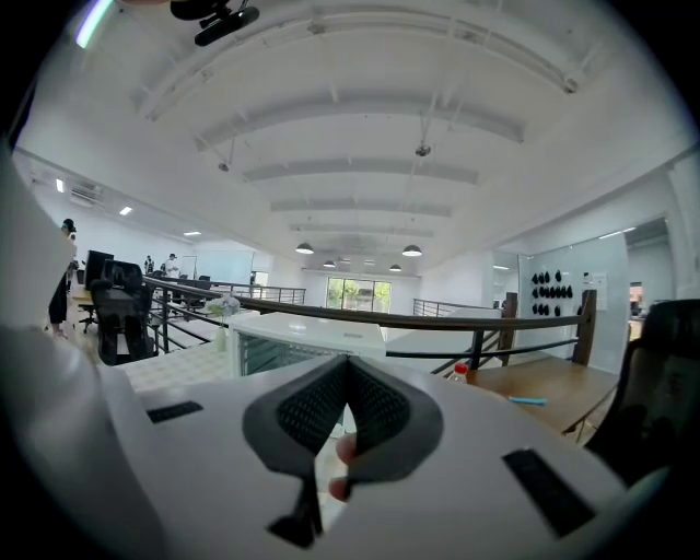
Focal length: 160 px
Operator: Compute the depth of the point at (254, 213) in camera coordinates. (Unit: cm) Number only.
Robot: 437.6
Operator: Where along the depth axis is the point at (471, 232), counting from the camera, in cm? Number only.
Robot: 334.9
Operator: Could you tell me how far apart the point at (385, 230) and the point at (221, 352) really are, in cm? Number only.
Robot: 549.7
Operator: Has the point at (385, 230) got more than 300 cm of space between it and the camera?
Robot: Yes.
